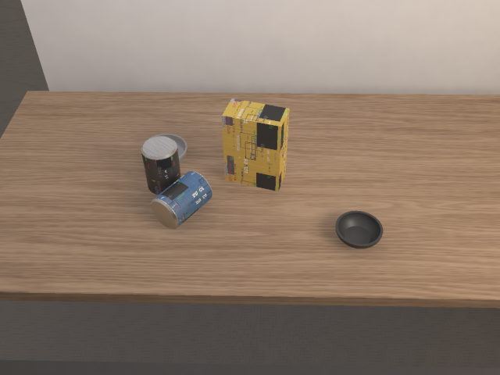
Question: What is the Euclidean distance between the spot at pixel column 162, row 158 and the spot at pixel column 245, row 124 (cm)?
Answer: 18.0 cm

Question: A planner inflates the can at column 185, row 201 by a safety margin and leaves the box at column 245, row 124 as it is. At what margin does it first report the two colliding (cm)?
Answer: 7.1 cm

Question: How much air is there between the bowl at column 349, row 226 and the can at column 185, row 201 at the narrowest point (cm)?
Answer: 25.8 cm

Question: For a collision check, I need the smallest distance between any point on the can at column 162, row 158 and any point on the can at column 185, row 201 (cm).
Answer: 1.4 cm

